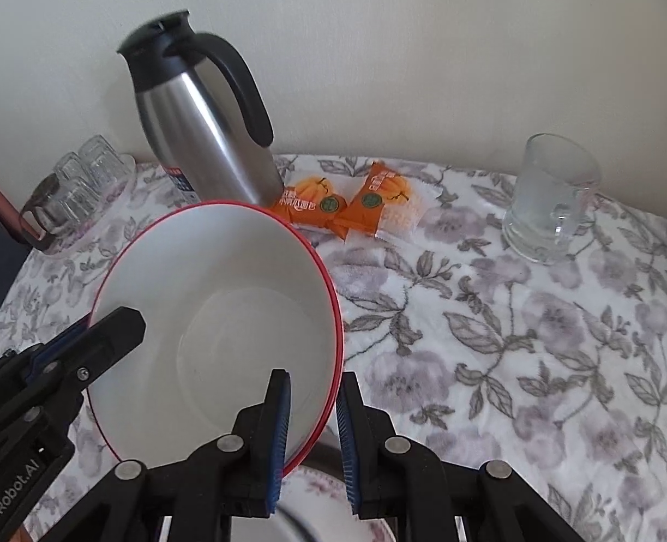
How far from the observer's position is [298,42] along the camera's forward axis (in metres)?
0.354

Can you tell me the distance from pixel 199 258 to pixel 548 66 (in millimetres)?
420

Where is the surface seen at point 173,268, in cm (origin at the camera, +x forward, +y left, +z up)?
(14.6, 7.6, 0.2)

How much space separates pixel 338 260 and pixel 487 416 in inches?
8.54

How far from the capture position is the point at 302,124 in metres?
0.464

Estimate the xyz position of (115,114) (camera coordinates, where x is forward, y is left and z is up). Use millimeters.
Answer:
(504, 418, 318)

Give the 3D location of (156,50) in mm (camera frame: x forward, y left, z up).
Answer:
(233, 160, 213)

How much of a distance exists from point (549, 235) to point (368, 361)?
0.212 metres

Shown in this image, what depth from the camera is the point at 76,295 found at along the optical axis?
0.417 m

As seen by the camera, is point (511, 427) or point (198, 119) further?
point (198, 119)

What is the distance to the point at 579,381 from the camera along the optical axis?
0.237 meters

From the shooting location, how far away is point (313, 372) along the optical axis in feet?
0.443

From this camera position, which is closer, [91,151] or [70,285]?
[70,285]

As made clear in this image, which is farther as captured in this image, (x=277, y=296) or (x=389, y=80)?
(x=389, y=80)

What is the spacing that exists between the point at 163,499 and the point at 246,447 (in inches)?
0.99

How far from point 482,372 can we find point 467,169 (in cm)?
26.8

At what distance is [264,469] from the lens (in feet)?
0.222

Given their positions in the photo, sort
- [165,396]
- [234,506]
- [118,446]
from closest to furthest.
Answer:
1. [234,506]
2. [118,446]
3. [165,396]

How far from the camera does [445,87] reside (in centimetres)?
35.7

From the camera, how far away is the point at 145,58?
236mm

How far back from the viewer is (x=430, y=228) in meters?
0.363

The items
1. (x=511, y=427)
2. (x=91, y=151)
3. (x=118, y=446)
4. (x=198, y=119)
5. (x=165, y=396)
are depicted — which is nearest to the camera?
(x=118, y=446)

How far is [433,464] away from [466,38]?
1.339ft
